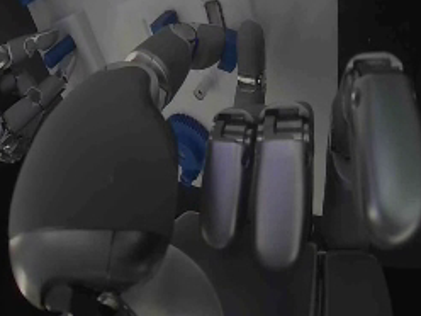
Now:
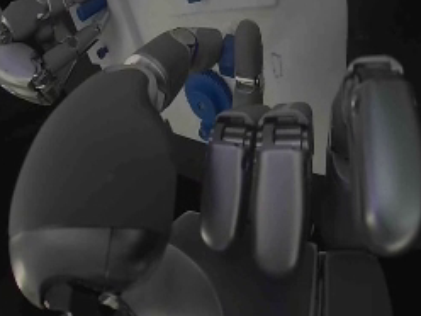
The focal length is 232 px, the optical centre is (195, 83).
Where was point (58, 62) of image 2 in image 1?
[20, 120]
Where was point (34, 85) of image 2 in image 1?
out of view
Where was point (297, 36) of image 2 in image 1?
[282, 85]
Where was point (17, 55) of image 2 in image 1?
out of view
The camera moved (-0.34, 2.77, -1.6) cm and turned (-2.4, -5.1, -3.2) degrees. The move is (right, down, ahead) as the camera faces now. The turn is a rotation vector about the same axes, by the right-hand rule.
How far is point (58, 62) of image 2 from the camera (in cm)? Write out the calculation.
Match in image 1: (20, 120)
Lens distortion: too large to triangulate
Estimated depth ≈ 21.2 cm
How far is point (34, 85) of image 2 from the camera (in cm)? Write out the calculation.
Match in image 1: out of view, so can't triangulate
Estimated depth ≈ 19.4 cm
